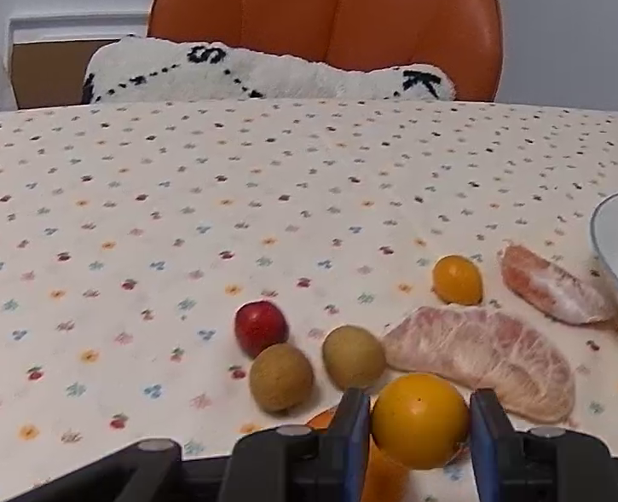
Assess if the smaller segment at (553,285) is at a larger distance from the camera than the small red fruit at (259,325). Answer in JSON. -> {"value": true}
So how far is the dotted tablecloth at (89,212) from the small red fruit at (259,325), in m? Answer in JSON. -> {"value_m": 0.155}
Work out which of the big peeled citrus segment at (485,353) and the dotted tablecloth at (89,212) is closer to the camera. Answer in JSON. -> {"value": "big peeled citrus segment"}
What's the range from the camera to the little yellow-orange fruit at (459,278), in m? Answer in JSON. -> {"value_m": 0.312}
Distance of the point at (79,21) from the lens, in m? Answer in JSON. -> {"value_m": 1.558}
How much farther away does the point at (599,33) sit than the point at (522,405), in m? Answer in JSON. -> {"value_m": 1.085}
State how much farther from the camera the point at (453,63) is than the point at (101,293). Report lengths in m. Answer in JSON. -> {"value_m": 0.469}
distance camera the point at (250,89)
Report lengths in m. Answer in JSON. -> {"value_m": 0.766}
